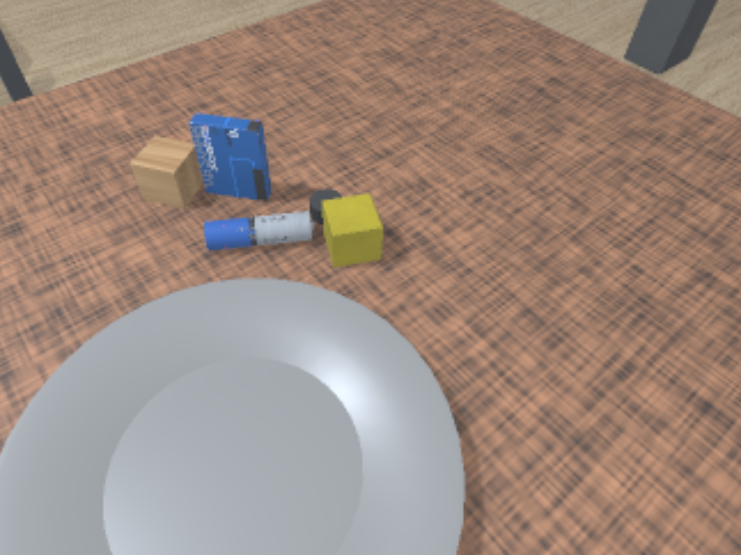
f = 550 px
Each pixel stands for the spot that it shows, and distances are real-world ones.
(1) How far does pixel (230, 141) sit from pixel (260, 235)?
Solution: 6.2 cm.
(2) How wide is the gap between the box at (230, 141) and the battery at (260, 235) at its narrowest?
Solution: 2.6 cm.
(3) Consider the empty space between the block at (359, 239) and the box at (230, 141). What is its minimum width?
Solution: 4.9 cm.
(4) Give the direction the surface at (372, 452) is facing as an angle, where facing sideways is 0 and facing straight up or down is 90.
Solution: 70°.
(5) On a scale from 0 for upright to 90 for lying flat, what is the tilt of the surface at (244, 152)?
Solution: 0°.
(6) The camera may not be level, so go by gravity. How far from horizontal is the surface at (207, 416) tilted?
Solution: 0°.
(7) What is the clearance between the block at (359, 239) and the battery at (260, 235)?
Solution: 0.7 cm.
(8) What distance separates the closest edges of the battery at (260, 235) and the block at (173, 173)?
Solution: 3.3 cm.
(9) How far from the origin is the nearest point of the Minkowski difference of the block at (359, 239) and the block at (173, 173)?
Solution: 9.7 cm.
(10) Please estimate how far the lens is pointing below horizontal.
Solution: 51°.
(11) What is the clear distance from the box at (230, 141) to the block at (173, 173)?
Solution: 0.6 cm.
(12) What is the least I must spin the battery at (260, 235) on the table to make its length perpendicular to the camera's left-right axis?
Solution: 77°.
